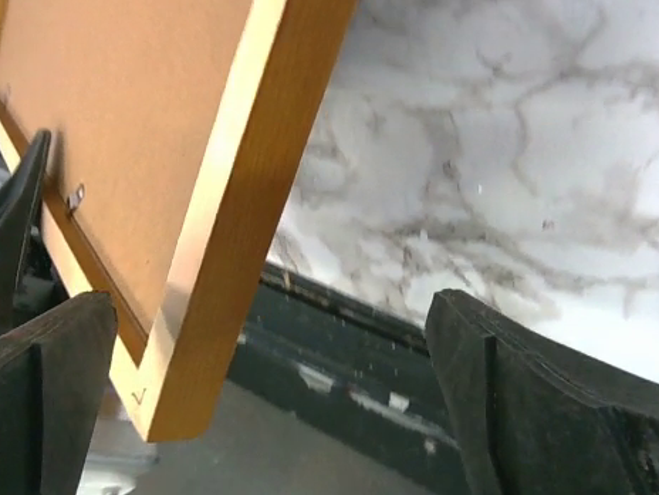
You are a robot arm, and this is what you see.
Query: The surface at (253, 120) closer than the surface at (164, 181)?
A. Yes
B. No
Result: A. Yes
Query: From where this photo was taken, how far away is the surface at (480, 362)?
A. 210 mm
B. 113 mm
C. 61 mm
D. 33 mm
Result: B. 113 mm
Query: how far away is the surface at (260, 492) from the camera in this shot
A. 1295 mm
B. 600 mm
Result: B. 600 mm
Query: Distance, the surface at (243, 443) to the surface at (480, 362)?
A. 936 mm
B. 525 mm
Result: B. 525 mm
